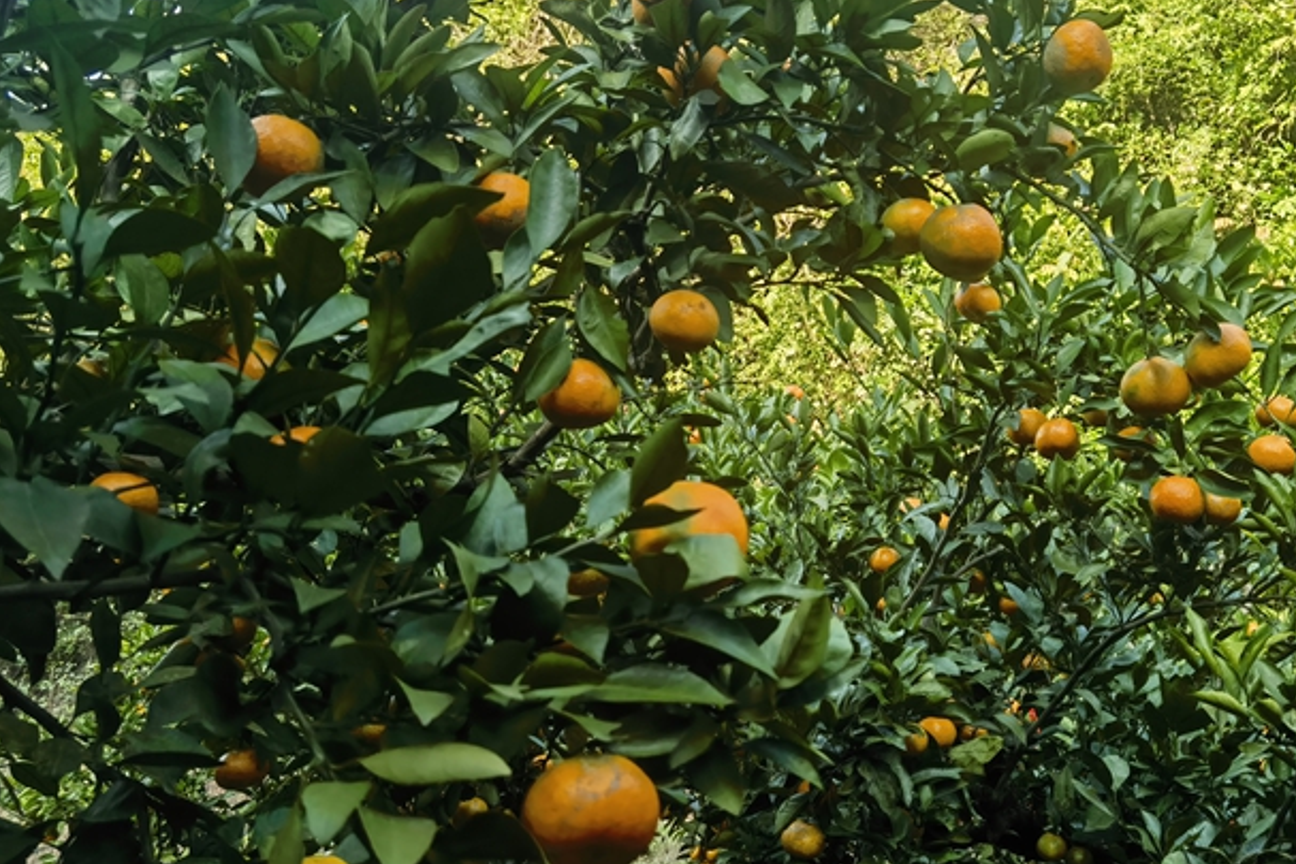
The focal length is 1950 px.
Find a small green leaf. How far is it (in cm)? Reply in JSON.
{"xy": [436, 764], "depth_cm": 85.2}
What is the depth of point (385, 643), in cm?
92.5
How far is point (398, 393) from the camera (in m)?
0.969
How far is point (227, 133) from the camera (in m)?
1.050
